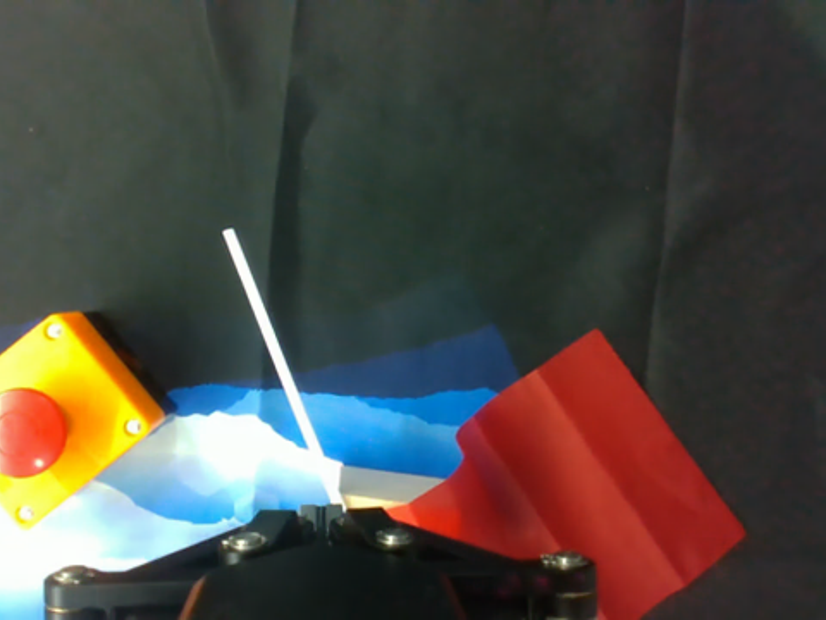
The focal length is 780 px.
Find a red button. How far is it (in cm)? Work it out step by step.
Position in the image: (23, 422)
Edges: (21, 390), (21, 476)
Span in pixels = 476 - 390 = 86 px
Physical span ≈ 3.7 cm
Distance from the camera = focal length × physical span / span in pixels = 780 × 3.7 / 86 = 33.6 cm
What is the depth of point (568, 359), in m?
0.421
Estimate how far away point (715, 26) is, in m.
0.416
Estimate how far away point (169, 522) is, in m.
0.427
